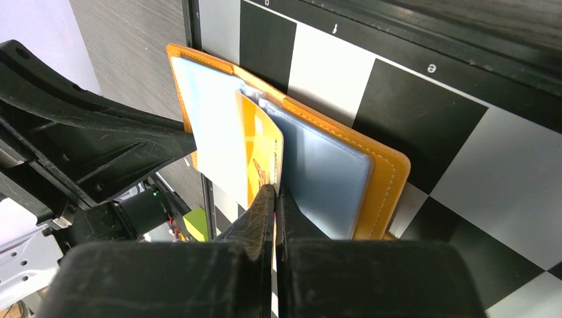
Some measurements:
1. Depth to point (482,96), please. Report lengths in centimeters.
~7.5 centimeters
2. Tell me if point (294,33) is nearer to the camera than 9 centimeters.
No
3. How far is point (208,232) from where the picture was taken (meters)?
~0.313 meters
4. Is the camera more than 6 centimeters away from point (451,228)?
Yes
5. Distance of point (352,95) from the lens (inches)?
~4.1 inches
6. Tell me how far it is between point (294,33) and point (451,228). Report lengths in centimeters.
~9.2 centimeters
